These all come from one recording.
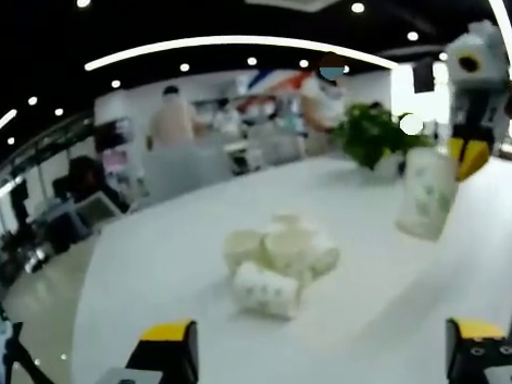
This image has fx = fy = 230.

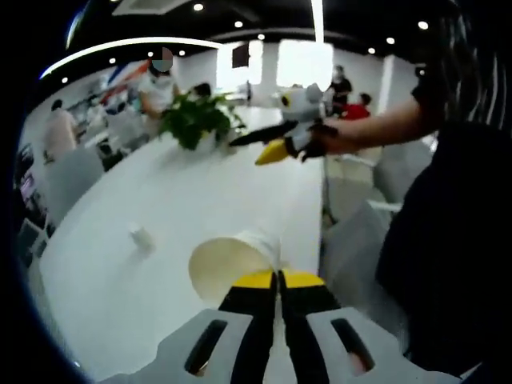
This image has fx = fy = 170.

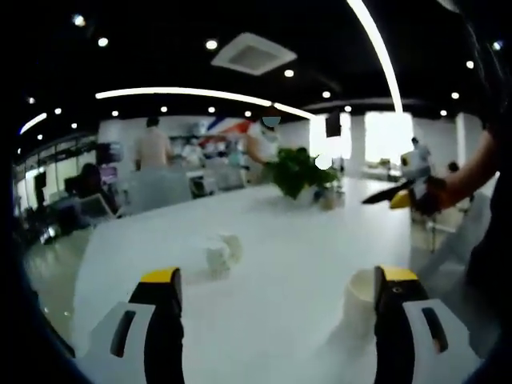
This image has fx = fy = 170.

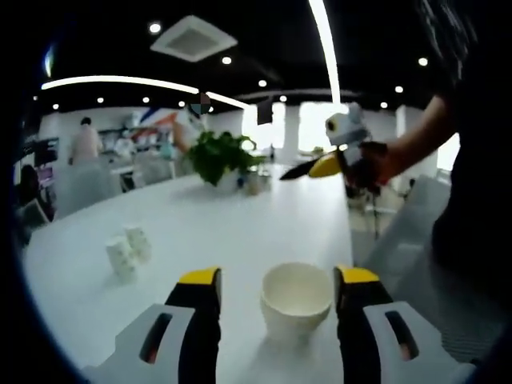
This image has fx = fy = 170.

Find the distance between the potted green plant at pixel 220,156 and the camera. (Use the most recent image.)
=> About 0.7m.
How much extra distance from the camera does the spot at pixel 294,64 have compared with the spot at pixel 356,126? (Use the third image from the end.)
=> 3.6m behind.
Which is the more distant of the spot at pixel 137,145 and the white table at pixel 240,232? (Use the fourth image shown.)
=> The spot at pixel 137,145, by depth.
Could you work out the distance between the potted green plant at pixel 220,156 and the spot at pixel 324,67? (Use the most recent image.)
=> Estimated: 3.7m.
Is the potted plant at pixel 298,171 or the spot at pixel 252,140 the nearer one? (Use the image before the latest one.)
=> That's the potted plant at pixel 298,171.
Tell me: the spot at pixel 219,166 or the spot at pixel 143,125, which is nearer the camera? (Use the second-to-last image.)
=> The spot at pixel 219,166, I think.
